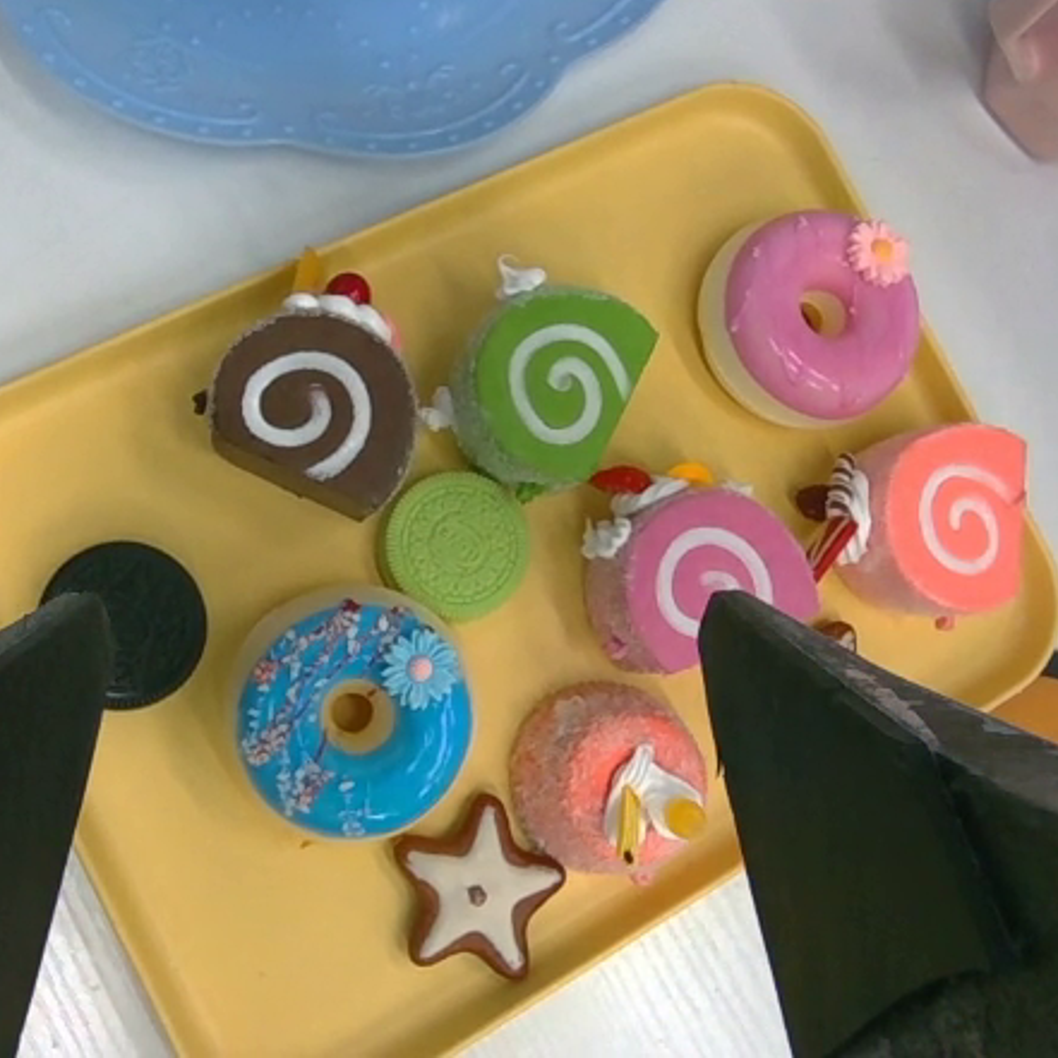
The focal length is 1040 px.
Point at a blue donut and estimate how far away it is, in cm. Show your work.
Pixel: (346, 780)
Endpoints: (348, 598), (359, 837)
Apparent span = √((359 - 348)² + (837 - 598)²) = 239 px
Actual span ≈ 6.2 cm
Distance from the camera = focal length × actual span / apparent span = 1040 × 6.2 / 239 = 27.0 cm
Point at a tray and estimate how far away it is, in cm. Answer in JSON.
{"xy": [255, 912], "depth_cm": 28.7}
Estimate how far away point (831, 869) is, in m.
0.108
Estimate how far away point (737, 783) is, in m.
0.135
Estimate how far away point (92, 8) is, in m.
0.315
